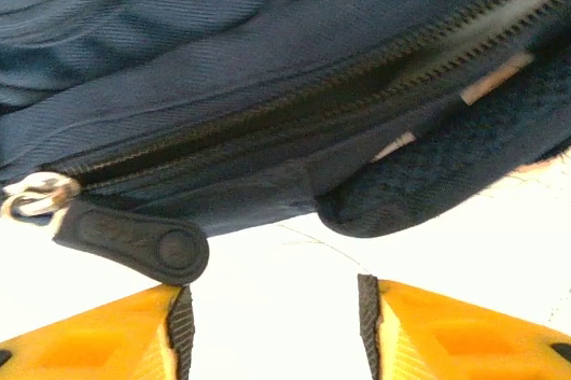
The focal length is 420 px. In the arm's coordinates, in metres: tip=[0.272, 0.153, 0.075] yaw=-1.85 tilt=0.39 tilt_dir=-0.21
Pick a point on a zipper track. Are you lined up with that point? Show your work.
Zipper track: at (555, 1)
Spot straight below the gripper: (280, 227)
Gap right in the image ≈ 0.066 m
Gap up in the image ≈ 0.067 m
Image right, in the arm's axes = (cos(yaw), sin(yaw)) = (cos(-1.85), sin(-1.85)) = (-0.276, -0.961)
Image up, in the arm's axes = (-sin(yaw), cos(yaw)) = (0.961, -0.276)
Move = gap right * image right + gap up * image up = 0.066 * (-0.276, -0.961) + 0.067 * (0.961, -0.276) = (0.046, -0.082) m
Goal = tip + move = (0.272, 0.153) + (0.046, -0.082) = (0.318, 0.071) m
Length of the move = sqrt(0.046^2 + (-0.082)^2) = 0.094 m
Lined up (within 0.02 m)? 0.094 >= 0.02, so no
